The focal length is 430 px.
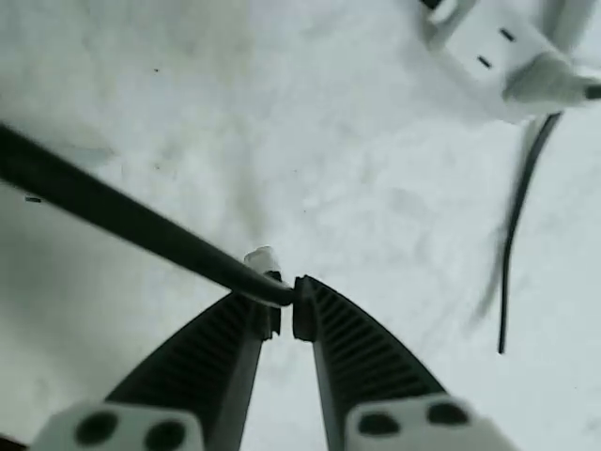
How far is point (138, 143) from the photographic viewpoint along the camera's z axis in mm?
197

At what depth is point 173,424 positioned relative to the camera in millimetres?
73

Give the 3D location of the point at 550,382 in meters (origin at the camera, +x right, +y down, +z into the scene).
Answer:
(0.148, 0.095, 0.248)

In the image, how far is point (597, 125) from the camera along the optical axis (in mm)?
190

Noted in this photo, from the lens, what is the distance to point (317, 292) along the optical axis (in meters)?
0.122

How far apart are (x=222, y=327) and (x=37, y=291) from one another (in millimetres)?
174

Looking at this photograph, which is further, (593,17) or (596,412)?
(596,412)

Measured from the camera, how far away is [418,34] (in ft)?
0.579

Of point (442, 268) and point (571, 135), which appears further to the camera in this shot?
point (442, 268)

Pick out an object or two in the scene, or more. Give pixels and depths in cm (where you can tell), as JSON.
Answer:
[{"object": "black cord", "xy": [112, 214]}, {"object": "white socket", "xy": [484, 57], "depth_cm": 16.7}]

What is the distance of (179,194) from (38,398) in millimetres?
166

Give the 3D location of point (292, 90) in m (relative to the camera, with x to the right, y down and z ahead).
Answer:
(-0.001, -0.056, 0.186)

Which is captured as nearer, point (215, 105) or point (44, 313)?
point (215, 105)

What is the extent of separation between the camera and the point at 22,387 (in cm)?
25.6

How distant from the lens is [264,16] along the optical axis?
174mm

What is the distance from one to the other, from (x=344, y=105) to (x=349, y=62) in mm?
18

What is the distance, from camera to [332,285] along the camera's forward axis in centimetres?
22.5

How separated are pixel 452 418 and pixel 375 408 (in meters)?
0.013
